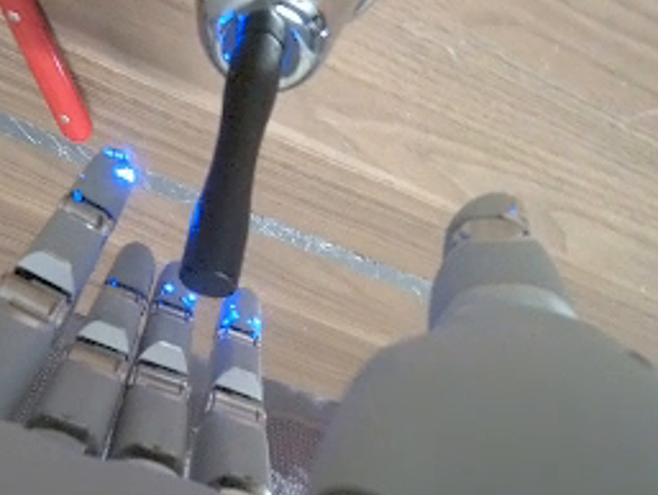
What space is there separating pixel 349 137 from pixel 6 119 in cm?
18.5

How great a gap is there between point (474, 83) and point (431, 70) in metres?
0.018

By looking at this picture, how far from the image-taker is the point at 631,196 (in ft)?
0.994

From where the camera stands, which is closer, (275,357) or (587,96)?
(587,96)

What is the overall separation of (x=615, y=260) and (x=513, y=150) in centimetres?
10.6

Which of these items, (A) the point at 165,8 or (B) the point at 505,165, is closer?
(A) the point at 165,8

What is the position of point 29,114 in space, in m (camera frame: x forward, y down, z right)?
(0.288, -0.067, -0.160)

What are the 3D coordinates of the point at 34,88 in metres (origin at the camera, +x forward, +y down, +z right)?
(0.272, -0.074, -0.148)

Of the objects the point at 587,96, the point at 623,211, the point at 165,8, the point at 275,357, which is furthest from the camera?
the point at 275,357

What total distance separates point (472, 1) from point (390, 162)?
0.282ft

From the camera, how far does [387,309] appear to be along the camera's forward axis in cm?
42.7

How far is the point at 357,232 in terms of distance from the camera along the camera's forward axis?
350mm

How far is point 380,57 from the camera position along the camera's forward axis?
0.246 m

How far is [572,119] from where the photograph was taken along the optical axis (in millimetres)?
266

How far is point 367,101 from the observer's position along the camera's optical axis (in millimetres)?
265

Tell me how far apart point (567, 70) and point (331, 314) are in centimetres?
24.1

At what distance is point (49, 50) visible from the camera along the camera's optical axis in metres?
0.237

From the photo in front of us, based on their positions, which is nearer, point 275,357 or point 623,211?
point 623,211

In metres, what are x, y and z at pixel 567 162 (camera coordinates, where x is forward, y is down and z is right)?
(0.289, -0.032, 0.100)

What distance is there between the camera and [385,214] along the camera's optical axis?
0.332m

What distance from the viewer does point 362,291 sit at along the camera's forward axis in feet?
1.354

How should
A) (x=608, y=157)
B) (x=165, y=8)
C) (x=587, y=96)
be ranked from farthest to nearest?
(x=608, y=157), (x=587, y=96), (x=165, y=8)

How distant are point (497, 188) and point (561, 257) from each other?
0.231 ft
